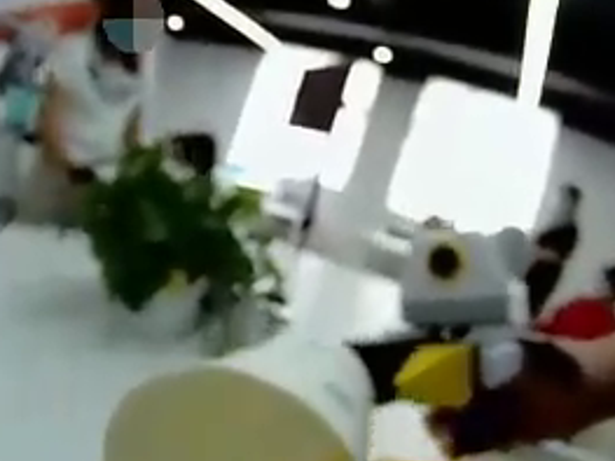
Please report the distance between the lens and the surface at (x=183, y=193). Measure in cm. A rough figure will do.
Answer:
Around 80 cm.
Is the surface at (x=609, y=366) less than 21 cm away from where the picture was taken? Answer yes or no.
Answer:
No.
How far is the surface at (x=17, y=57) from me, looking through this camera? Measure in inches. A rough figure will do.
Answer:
Around 146 in.
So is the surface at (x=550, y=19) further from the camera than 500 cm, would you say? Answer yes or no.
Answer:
No.
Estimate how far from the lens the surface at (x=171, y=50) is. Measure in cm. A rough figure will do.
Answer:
Around 613 cm.
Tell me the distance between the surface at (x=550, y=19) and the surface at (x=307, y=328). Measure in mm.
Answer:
Around 2924 mm.
